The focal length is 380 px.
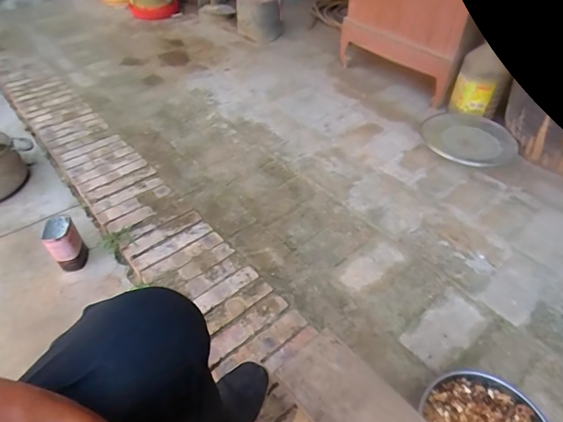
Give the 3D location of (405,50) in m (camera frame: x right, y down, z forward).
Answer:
(0.529, -0.684, 1.618)

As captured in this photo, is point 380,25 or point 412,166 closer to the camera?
point 412,166

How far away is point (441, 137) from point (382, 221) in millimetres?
482

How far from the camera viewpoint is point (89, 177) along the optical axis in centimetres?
125.4

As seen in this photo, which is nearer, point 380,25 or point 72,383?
point 72,383

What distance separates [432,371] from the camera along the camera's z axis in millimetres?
785

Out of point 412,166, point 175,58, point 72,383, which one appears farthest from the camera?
point 175,58

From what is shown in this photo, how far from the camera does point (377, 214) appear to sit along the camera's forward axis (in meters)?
1.13

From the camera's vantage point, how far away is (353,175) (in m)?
1.28

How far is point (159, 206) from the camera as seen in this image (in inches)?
45.47

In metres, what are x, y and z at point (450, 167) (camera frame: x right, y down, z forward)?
(0.570, -0.145, 1.276)

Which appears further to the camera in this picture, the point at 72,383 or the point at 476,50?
the point at 476,50

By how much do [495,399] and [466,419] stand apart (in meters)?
0.07

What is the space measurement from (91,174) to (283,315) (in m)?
0.83

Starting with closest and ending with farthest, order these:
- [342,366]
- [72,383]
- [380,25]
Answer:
1. [72,383]
2. [342,366]
3. [380,25]

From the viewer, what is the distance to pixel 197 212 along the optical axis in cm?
113.3

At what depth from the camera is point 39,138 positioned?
1691 millimetres

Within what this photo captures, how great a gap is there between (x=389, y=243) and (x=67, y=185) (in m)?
1.07

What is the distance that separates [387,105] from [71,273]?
1.30 m

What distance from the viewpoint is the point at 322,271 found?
97.1 centimetres

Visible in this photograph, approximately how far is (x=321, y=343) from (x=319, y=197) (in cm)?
63.4

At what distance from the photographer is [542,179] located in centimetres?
124.1

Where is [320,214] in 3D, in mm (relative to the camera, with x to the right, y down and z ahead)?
(118, 10, 1137)
